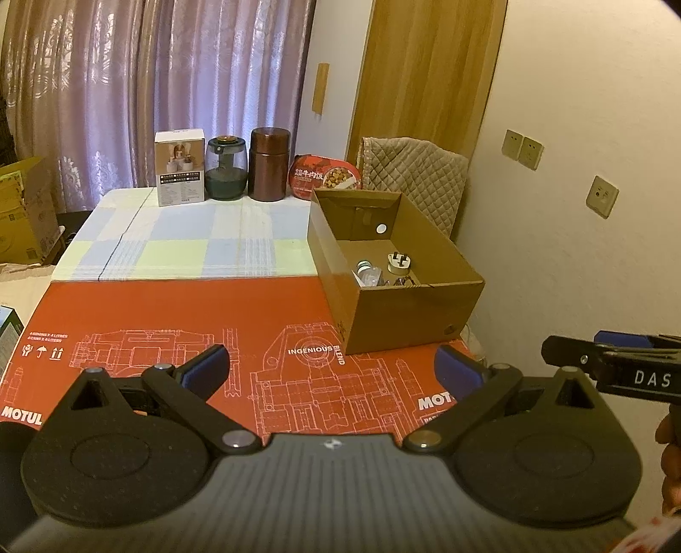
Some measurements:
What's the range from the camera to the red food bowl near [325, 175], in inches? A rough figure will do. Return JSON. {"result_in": 34}
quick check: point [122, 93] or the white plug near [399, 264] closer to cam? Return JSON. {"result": "white plug near [399, 264]"}
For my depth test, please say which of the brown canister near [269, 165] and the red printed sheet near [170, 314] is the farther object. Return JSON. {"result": "brown canister"}
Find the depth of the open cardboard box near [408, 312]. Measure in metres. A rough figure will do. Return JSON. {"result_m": 0.45}
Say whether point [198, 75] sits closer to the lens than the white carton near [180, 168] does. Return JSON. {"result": false}
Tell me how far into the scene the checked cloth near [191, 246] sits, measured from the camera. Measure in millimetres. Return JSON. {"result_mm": 648}
